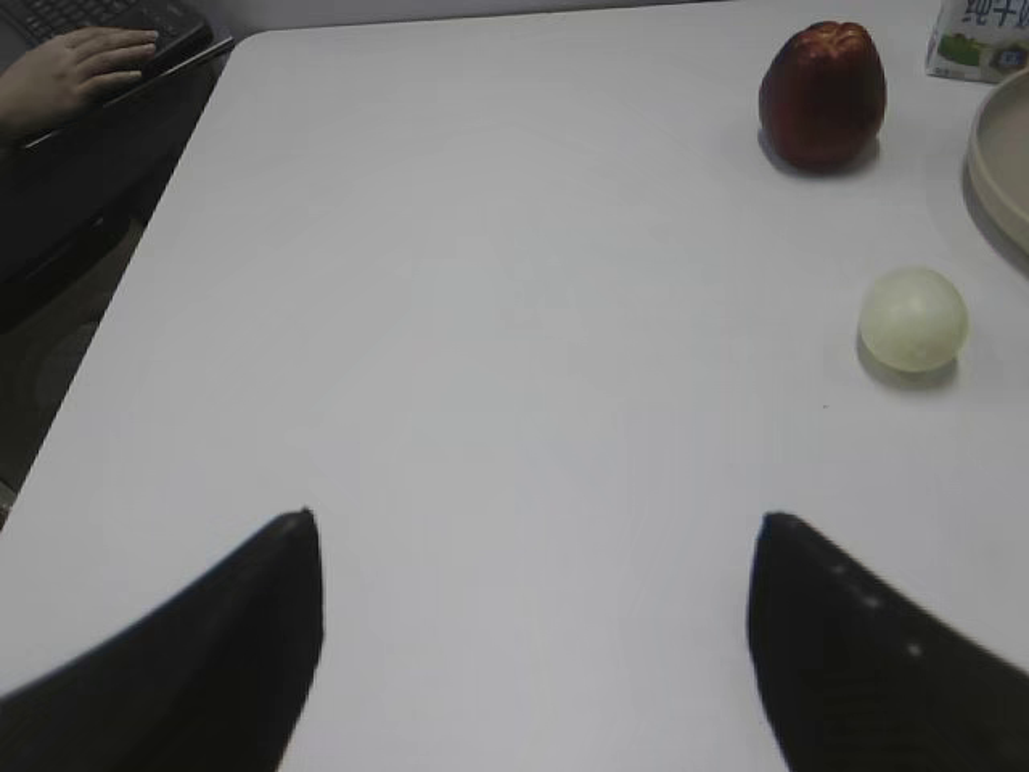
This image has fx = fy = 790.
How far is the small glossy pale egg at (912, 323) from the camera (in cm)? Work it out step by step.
Physical size: about 5.2 cm
Endpoints: (891, 367), (938, 272)
Apparent size = sqrt((938 - 891)^2 + (367 - 272)^2) = 106 px
Distance from the camera = focal length * physical size / apparent size = 790 * 5.2 / 106 = 38.8 cm
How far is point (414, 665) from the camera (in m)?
0.335
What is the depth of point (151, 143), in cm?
101.2
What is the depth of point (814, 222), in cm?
48.7
